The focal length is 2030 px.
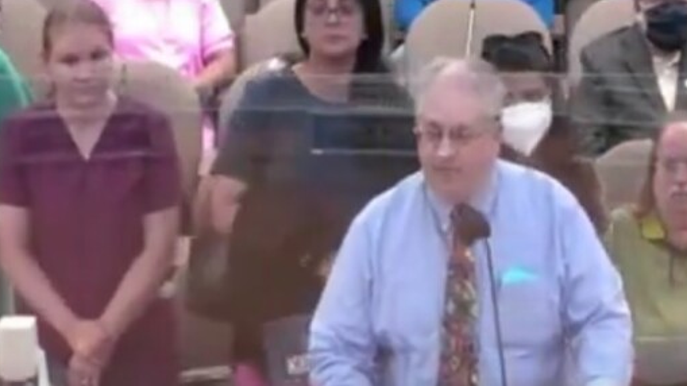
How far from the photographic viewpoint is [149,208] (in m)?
3.46

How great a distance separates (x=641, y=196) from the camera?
3524 millimetres

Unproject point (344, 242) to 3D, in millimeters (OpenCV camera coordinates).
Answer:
(2, 77, 3170)

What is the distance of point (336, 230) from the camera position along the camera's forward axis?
345 centimetres

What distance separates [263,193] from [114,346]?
0.36m

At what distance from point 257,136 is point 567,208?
635 mm

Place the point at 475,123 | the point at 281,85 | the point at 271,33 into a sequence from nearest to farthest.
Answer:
1. the point at 475,123
2. the point at 281,85
3. the point at 271,33

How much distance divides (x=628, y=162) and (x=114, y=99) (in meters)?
0.89

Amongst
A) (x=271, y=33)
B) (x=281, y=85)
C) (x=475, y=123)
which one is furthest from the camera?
(x=271, y=33)

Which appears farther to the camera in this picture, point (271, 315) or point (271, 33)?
point (271, 33)

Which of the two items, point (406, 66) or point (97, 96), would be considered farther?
point (406, 66)

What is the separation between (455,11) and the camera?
17.9 feet

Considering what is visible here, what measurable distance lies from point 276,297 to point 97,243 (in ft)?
1.03

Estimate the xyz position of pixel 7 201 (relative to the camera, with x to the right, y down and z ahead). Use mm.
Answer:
(-567, 15, 3462)

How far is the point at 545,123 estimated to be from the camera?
344 cm

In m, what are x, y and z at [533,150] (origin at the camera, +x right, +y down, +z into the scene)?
(0.32, -0.07, 3.41)

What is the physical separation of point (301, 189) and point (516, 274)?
0.55 meters

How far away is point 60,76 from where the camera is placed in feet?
11.4

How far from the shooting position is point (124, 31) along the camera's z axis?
566 centimetres

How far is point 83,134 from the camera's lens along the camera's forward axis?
3439 mm

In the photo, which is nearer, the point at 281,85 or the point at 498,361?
the point at 498,361

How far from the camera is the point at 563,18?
6093mm

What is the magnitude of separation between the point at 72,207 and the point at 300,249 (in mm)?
390
